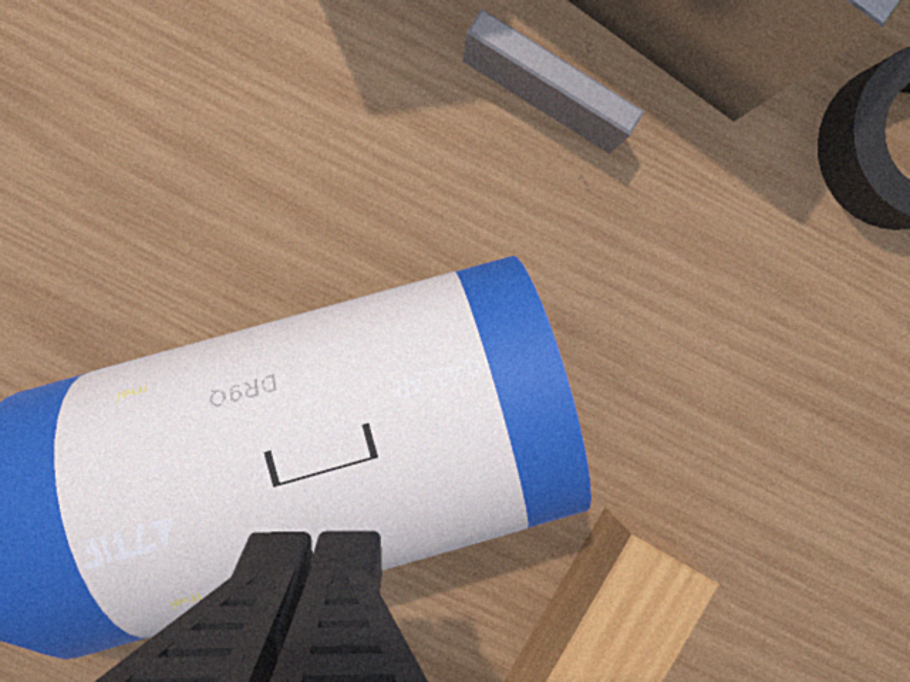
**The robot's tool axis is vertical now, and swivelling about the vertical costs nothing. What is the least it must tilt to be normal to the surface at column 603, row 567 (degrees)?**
89°.

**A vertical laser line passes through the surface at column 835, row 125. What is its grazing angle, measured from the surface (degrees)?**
0°.

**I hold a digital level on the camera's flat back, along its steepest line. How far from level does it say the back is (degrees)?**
3°.

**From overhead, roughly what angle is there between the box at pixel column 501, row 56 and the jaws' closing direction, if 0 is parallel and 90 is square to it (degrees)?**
32°.

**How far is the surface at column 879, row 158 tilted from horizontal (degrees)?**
0°.

